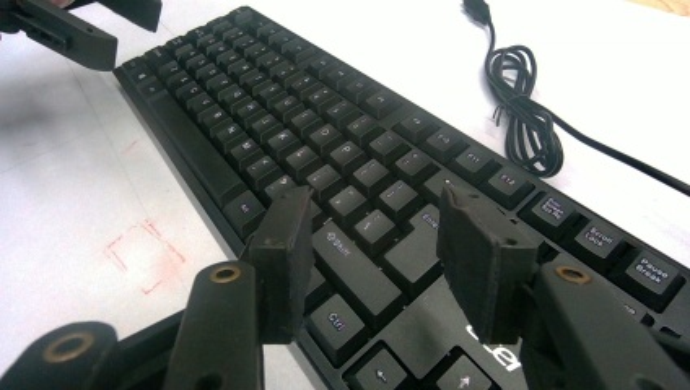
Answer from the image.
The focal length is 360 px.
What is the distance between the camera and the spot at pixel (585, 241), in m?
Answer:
It's roughly 0.138 meters from the lens.
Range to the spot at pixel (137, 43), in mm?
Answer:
The depth is 329 millimeters.
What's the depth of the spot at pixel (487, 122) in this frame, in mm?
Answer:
Its depth is about 219 millimeters.
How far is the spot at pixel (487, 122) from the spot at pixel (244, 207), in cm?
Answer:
Close to 15.4 centimeters.
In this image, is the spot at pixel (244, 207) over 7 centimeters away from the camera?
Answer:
Yes
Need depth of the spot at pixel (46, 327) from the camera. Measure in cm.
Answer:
Close to 16.3 centimeters.
